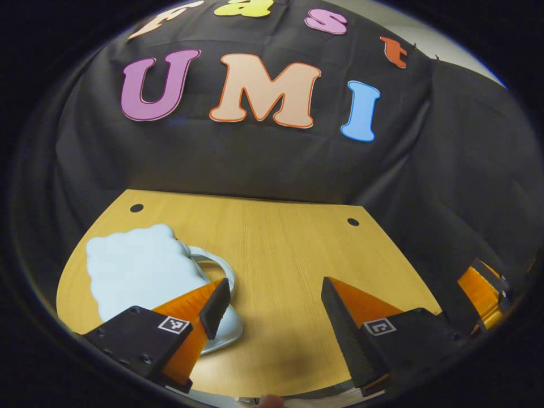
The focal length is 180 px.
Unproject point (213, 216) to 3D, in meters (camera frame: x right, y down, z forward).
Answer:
(-0.205, 0.047, 0.607)

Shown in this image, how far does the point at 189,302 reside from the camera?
9.5cm

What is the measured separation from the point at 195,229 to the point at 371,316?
0.548m

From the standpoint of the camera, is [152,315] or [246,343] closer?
[152,315]

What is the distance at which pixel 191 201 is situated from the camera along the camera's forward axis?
66.1 centimetres

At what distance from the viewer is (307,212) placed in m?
0.725

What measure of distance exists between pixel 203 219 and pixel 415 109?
1.047 meters

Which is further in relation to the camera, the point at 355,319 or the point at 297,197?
the point at 297,197

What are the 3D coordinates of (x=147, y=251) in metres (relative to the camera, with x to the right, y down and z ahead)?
(-0.227, 0.095, 0.263)

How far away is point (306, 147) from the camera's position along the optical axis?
0.617 m

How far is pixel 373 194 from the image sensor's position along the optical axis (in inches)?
29.31

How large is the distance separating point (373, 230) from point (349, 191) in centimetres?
22.2

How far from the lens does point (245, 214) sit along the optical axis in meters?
0.648

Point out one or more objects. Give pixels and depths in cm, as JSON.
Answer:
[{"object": "looped handle", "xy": [228, 273], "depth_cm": 35.0}]

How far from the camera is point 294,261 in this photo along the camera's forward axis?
0.481 m

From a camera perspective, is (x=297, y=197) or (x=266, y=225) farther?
(x=297, y=197)

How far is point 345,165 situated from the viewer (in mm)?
670

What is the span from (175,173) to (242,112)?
357 millimetres
